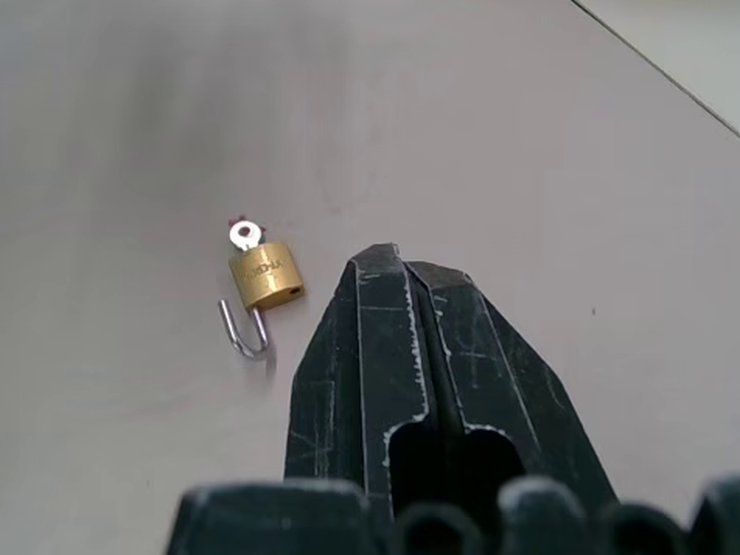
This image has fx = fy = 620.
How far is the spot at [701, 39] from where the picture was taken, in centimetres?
31.0

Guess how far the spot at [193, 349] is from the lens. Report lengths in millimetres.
227

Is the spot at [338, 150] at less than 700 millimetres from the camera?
yes

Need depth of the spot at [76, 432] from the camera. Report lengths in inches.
8.3

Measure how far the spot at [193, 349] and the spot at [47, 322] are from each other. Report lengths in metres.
0.058

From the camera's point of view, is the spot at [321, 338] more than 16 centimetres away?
no

